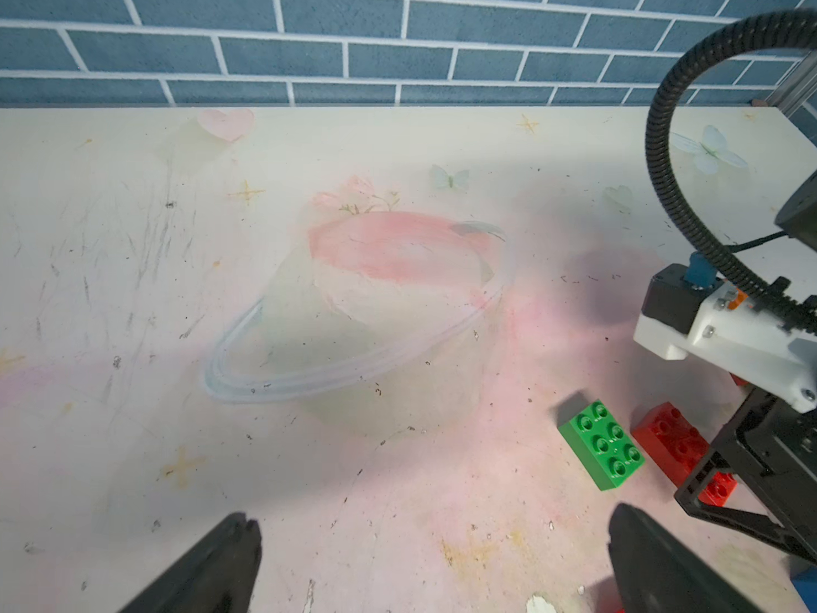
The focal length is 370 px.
(1) Scanning the image from left to right, is the small green lego brick seen at 608,455 passed before the dark blue brick seen at 251,56?
Solution: no
(2) If you stood in front of the camera looking at it, would the dark blue brick seen at 251,56 be on your right?
Solution: yes
(3) If the gripper slid straight sideways into the small green lego brick seen at 608,455, which side of the small green lego brick seen at 608,455, as the camera sees it, would take the hit, right or left?
Solution: left
